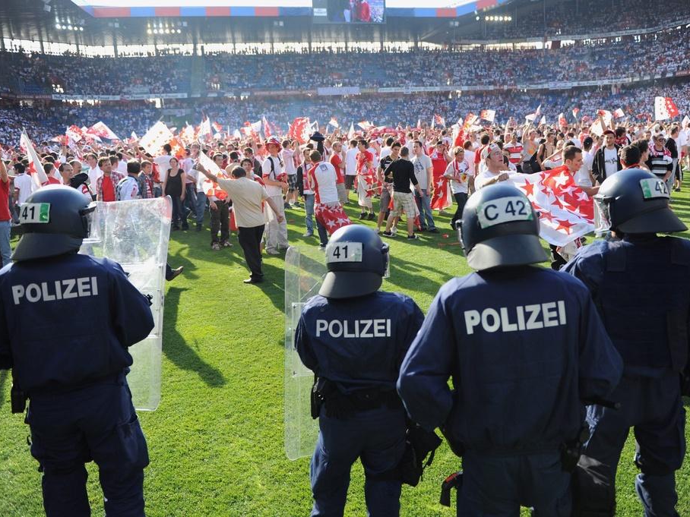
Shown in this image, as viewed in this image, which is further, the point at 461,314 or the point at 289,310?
the point at 289,310

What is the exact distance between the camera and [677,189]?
1509 cm

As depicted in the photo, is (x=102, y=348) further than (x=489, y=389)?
Yes

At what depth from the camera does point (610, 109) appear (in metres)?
45.9

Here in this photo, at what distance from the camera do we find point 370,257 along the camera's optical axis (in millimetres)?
2792

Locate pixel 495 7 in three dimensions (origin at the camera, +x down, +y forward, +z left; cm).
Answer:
(-2339, 5367, -1403)

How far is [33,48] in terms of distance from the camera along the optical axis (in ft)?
162

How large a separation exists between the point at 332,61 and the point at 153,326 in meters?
57.1

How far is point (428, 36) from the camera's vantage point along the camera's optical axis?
195 feet

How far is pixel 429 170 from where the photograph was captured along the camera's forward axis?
11.8 meters

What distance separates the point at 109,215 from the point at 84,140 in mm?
22346

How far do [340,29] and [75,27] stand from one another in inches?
924

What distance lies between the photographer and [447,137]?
2058 centimetres

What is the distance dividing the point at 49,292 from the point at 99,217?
2298mm

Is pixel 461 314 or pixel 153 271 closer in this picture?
pixel 461 314

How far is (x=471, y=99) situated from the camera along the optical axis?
177ft

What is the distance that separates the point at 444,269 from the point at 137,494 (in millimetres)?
6654

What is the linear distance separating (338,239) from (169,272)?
6.30 m

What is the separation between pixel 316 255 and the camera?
3798mm

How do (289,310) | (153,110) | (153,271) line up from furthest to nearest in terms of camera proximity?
(153,110) → (153,271) → (289,310)

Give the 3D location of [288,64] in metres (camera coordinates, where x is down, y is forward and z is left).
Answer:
(-18.67, 55.76, 5.45)

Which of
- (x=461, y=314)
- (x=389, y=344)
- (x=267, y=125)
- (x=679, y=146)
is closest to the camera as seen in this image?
(x=461, y=314)

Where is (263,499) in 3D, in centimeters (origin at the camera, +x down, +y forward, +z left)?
(158, 380, 54)
